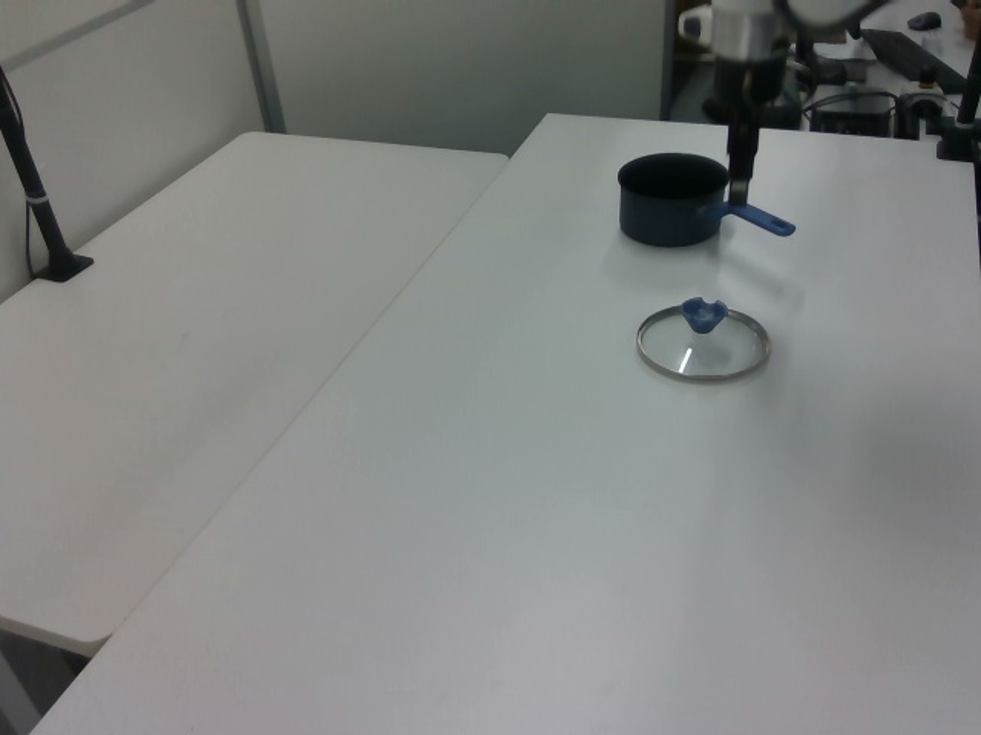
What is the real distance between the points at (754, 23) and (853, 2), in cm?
14.2
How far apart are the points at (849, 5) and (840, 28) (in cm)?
2.6
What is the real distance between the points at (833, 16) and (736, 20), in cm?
14.1
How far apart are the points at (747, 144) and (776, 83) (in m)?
0.074
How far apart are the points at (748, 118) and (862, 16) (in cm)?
19.9
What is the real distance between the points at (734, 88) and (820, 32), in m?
0.157
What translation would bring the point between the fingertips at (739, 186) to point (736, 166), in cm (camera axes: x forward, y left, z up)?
3.1, -0.4, 3.1
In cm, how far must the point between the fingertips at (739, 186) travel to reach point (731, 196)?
5.1
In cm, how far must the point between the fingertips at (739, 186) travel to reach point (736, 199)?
5.6
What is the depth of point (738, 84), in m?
1.021
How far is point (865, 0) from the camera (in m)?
0.838
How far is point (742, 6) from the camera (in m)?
0.965
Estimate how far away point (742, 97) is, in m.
1.027
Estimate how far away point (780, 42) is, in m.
0.986
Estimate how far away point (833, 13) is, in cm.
84.9
